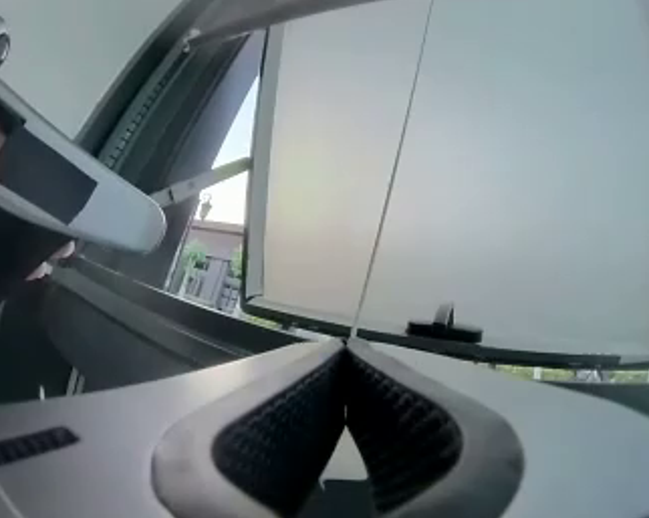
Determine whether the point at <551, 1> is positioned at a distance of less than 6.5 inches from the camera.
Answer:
No.
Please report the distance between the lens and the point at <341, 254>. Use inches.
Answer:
The point at <341, 254> sits about 21.9 inches away.
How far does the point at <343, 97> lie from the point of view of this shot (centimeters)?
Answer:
54.5 centimeters from the camera.
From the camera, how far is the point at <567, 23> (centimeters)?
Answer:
34.3 centimeters.
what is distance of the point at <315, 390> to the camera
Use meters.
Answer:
The camera is 0.099 meters from the point at <315, 390>.
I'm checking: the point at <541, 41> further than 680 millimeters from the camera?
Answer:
No.
